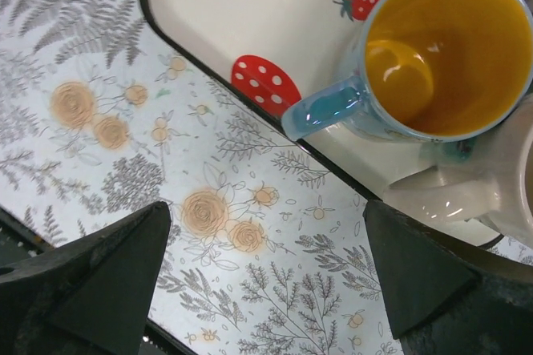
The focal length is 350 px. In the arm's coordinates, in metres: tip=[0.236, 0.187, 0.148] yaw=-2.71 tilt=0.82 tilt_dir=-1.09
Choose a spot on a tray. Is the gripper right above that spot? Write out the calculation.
Tray: at (233, 16)
Spot straight below the gripper: (278, 178)
Gap right in the image ~ -0.036 m
Gap up in the image ~ 0.133 m
Image right, in the arm's axes = (cos(yaw), sin(yaw)) = (cos(-2.71), sin(-2.71)) = (-0.908, -0.418)
Image up, in the arm's axes = (-sin(yaw), cos(yaw)) = (0.418, -0.908)
Move = gap right * image right + gap up * image up = -0.036 * (-0.908, -0.418) + 0.133 * (0.418, -0.908) = (0.088, -0.106) m
Target = tip + move = (0.236, 0.187) + (0.088, -0.106) = (0.324, 0.081) m
Distance to move = sqrt(0.088**2 + (-0.106)**2) = 0.138 m
Lined up (within 0.02 m)? 0.138 >= 0.02, so no
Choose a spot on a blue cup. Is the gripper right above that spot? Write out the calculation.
Blue cup: at (346, 104)
Spot straight below the gripper: (278, 178)
Gap right in the image ~ 0.040 m
Gap up in the image ~ 0.048 m
Image right, in the arm's axes = (cos(yaw), sin(yaw)) = (cos(-2.71), sin(-2.71)) = (-0.908, -0.418)
Image up, in the arm's axes = (-sin(yaw), cos(yaw)) = (0.418, -0.908)
Move = gap right * image right + gap up * image up = 0.040 * (-0.908, -0.418) + 0.048 * (0.418, -0.908) = (-0.016, -0.060) m
Target = tip + move = (0.236, 0.187) + (-0.016, -0.060) = (0.220, 0.127) m
Distance to move = sqrt((-0.016)**2 + (-0.060)**2) = 0.062 m
Lined up (within 0.02 m)? 0.062 >= 0.02, so no
